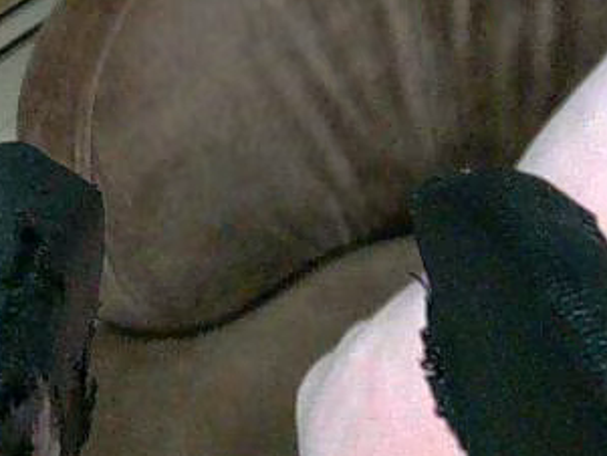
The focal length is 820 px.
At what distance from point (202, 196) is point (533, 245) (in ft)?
1.492

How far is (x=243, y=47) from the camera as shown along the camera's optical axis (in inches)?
20.33

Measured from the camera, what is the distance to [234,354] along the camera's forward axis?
577mm

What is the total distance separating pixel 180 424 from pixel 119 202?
0.151 m

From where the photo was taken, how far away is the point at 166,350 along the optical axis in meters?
0.587

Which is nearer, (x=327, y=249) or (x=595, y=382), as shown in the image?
(x=595, y=382)

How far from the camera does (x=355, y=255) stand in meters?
0.615

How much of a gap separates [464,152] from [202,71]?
0.190 m

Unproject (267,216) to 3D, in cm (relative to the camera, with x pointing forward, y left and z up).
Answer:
(55.7, 2.5, 0.8)

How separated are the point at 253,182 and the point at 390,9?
0.145m

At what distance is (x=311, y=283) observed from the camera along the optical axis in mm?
607

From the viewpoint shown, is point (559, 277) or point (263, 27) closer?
point (559, 277)

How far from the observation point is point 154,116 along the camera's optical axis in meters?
0.501

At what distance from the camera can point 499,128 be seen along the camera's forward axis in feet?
1.829

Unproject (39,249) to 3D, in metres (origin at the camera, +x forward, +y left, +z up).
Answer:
(0.071, 0.024, -0.002)

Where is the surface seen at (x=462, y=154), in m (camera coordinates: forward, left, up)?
(0.574, -0.108, 0.052)

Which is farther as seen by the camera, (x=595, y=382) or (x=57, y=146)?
(x=57, y=146)

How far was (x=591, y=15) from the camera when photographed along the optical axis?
1.671 feet

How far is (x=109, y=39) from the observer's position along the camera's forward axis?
0.491m

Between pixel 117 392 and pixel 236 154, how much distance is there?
0.619ft
